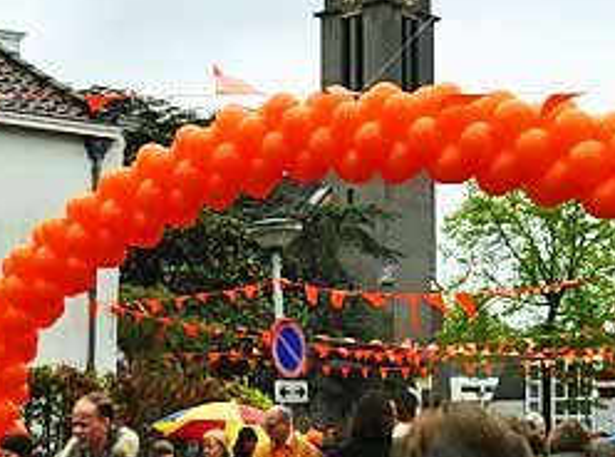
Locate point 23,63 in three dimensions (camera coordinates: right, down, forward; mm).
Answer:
(-4683, -2715, 23549)

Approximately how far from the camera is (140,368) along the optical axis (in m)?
20.0

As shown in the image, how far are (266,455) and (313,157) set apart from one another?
2.16 metres

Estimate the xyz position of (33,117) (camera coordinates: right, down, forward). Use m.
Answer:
(-4.11, -1.65, 21.38)

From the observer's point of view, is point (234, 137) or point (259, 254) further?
point (259, 254)

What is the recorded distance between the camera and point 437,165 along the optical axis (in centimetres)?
949

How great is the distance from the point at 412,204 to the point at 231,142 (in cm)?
5572

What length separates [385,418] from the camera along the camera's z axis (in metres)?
9.37

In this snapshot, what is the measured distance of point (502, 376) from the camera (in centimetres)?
7884

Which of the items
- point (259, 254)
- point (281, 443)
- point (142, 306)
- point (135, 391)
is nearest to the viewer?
point (281, 443)

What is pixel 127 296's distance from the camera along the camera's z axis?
34.3 metres

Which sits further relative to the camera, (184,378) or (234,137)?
(184,378)

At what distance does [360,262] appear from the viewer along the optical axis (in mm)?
56176

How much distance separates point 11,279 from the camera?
11.3 meters

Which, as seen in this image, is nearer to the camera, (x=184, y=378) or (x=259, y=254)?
(x=184, y=378)

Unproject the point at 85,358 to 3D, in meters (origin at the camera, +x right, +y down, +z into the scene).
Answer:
(-3.43, 2.01, 21.84)

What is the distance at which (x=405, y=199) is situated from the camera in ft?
215

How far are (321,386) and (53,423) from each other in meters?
27.9

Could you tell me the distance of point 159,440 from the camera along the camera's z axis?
14.9 meters

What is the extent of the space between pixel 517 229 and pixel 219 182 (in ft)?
129

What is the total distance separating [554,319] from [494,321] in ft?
17.5

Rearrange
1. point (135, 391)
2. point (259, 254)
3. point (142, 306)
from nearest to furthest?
point (135, 391)
point (142, 306)
point (259, 254)

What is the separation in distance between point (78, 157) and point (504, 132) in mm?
13857
